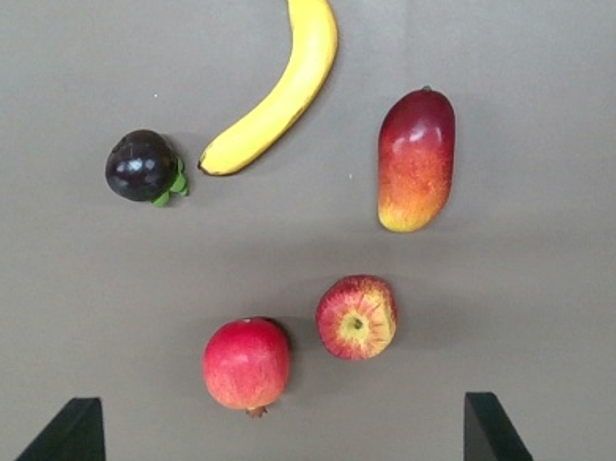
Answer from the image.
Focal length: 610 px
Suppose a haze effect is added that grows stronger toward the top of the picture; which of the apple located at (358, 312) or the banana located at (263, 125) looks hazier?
The banana
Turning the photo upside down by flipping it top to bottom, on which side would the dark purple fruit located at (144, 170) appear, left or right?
Left
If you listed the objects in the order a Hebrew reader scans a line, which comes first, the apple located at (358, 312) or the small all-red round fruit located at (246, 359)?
The apple
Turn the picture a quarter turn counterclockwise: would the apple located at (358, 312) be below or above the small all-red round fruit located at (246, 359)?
Above
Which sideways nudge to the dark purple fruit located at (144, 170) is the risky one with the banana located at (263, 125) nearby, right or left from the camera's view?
Right
